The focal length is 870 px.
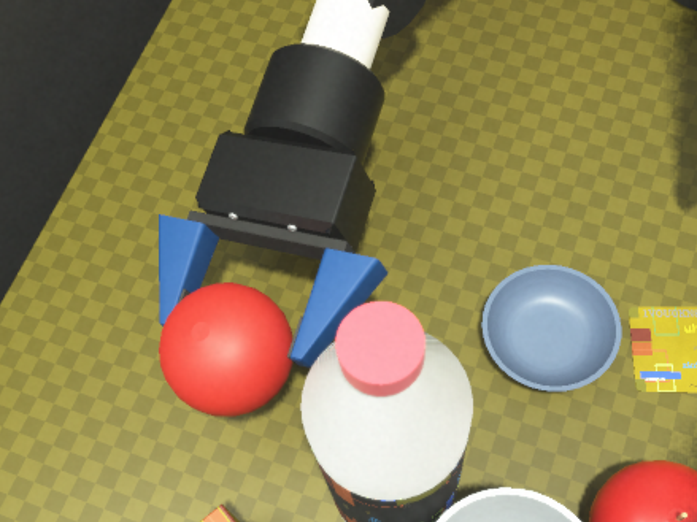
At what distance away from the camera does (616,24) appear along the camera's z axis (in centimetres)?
62.9

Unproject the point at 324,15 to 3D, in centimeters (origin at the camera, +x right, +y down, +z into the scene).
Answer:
(-1.3, -13.2, 47.7)

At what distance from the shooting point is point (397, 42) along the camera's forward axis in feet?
2.085

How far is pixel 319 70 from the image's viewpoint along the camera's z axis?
450mm

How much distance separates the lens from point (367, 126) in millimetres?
464

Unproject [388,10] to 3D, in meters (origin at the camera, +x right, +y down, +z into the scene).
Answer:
(0.022, -0.139, 0.493)

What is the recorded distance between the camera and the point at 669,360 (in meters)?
0.513

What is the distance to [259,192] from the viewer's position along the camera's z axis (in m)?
0.446

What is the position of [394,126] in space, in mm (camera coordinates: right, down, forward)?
(31, -92, 603)

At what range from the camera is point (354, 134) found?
454 mm

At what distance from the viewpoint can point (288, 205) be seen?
0.439 meters

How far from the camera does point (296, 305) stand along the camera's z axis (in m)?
0.548
